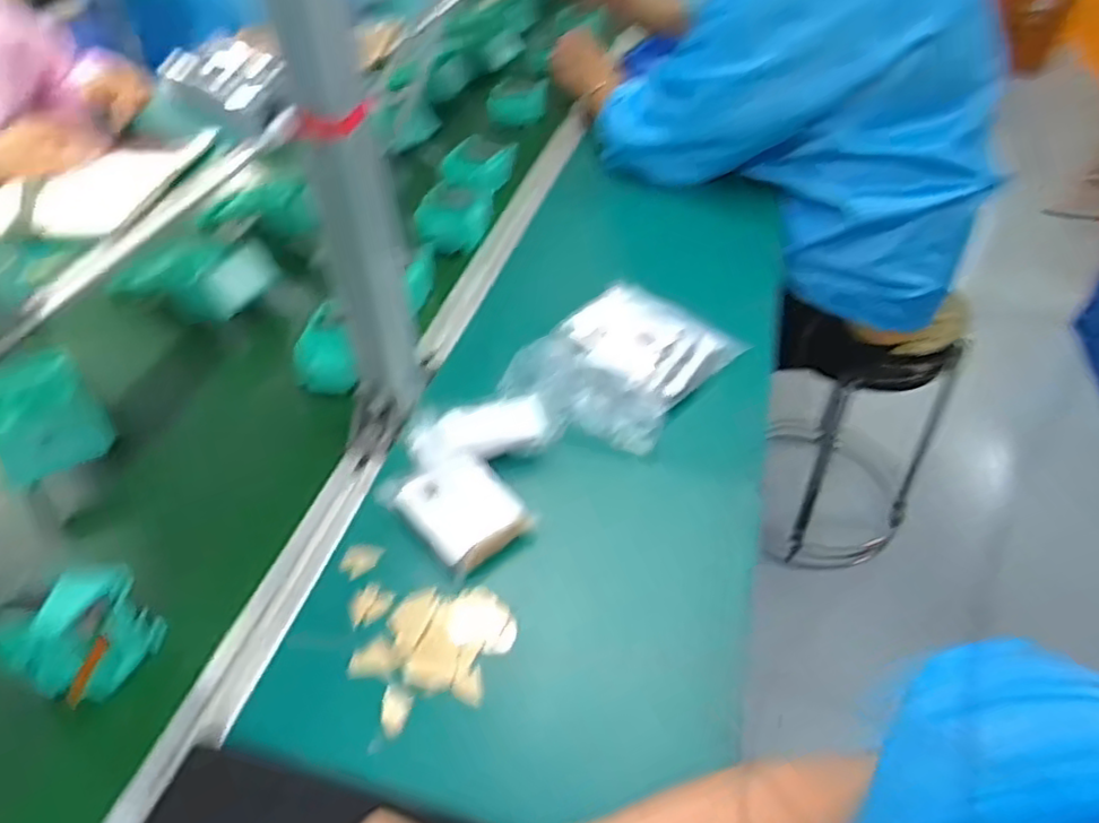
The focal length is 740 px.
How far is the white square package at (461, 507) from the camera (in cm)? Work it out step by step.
Edges: (422, 471), (496, 554)
Physical size ≈ 8.3 cm
Size in the image = sqrt((496 - 422)^2 + (554 - 471)^2) = 111 px
Distance = focal length * physical size / size in the image = 740 * 8.3 / 111 = 55.3 cm
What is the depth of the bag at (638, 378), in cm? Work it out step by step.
Edges: (497, 393), (746, 349)
Physical size ≈ 22.5 cm
Size in the image = sqrt((746 - 497)^2 + (393 - 349)^2) = 253 px
Distance = focal length * physical size / size in the image = 740 * 22.5 / 253 = 65.8 cm
